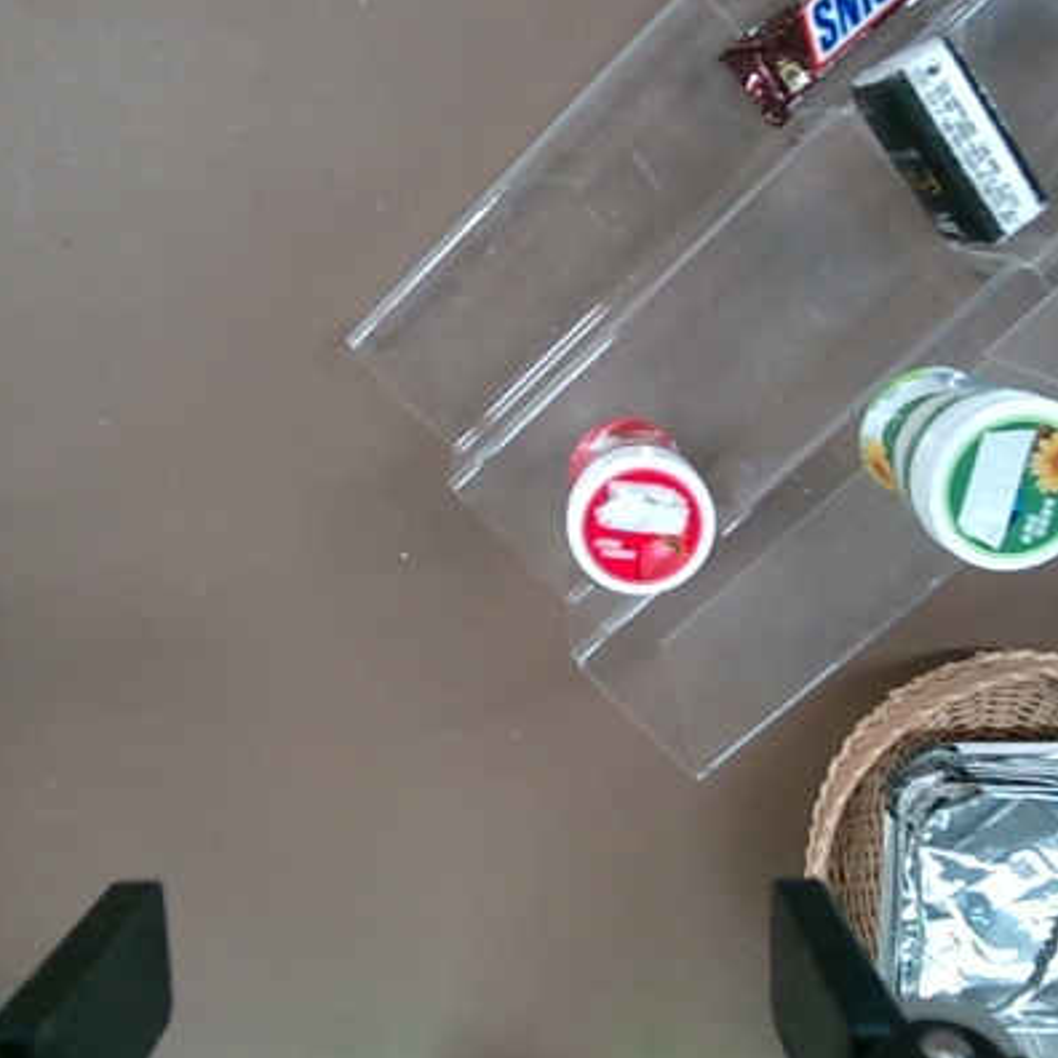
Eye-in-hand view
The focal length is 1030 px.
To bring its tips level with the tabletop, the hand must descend 0.41 m.
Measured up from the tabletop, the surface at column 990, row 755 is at 0.07 m.
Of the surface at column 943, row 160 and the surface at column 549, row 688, the surface at column 549, row 688 is lower.
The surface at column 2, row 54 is 0.00 m above the tabletop.
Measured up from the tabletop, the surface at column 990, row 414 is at 0.23 m.
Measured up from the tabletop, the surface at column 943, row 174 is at 0.14 m.
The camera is 0.54 m above the tabletop.
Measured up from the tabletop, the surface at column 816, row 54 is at 0.05 m.
